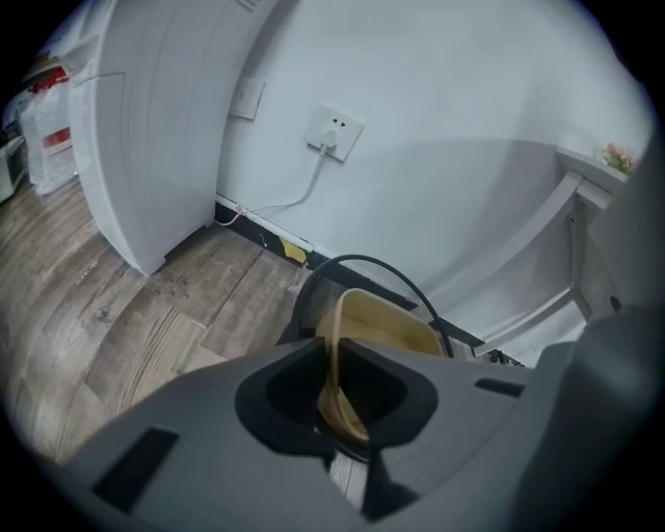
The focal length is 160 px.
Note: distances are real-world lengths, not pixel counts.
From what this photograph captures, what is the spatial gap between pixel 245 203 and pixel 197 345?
0.373 metres

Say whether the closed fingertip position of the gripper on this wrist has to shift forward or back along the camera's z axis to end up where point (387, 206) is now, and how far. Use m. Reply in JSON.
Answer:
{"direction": "forward", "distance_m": 0.231}

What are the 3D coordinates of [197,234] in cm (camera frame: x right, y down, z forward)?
(-39.0, -8.3, 37.5)

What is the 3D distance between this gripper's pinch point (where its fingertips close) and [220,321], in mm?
317

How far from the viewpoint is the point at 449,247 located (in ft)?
1.224

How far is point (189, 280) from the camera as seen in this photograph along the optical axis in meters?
0.299

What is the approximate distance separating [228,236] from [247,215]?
99 mm

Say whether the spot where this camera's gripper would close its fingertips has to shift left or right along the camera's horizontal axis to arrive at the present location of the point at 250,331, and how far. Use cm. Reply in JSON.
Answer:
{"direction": "left", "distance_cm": 18.8}

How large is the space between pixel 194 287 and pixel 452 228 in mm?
649

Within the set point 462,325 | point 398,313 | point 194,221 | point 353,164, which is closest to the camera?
point 398,313

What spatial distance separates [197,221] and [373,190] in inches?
18.50

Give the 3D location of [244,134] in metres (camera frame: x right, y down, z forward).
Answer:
(-0.199, -0.297, 0.274)

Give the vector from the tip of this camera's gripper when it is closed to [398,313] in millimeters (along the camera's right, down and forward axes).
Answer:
(67, 3, 50)

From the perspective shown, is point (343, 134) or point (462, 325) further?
point (462, 325)

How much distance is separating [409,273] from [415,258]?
64 millimetres

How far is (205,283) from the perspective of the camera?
0.318m

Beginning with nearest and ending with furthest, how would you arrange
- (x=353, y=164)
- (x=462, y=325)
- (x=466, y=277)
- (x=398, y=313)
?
(x=398, y=313) → (x=353, y=164) → (x=466, y=277) → (x=462, y=325)

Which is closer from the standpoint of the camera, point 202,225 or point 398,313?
point 398,313

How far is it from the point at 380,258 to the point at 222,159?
0.515m

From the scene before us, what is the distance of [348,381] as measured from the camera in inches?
3.40

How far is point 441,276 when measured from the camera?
0.442 m

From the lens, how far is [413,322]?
0.542 ft

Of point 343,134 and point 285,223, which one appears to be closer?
point 343,134

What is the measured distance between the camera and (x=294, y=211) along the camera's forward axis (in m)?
0.393

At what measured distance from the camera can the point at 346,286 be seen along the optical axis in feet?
1.746

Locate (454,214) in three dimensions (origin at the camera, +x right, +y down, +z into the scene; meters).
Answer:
(0.302, -0.117, 0.313)

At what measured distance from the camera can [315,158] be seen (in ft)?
0.978
